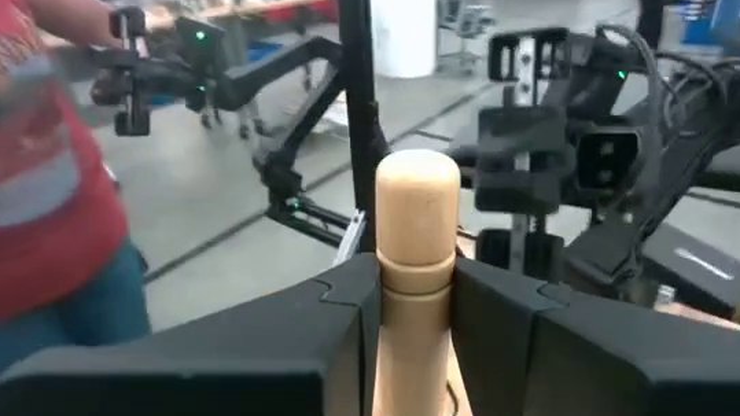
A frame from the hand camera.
Does the wooden handle at (413, 280) sit beyond the 0.04 m mark from the camera? Return a boolean.
Answer:
true
Which is farther from the spot the photo was taken from, point (508, 317) or point (449, 297)?
Answer:
point (449, 297)
Under 4 m from the camera, point (173, 235)? Return a boolean.
Answer:
true
Could you work out the distance between the wooden handle at (413, 280) and point (412, 121)?
Answer:
approx. 3.57 m
the camera and point (197, 146) less than 7 m apart? Return a boolean.
Answer:
true
Is the distance from the camera to point (216, 238) greater than the distance to point (199, 7)? Return a boolean.
Answer:
false
How far does the camera sit from point (412, 121)?
Answer:
approx. 3.58 m
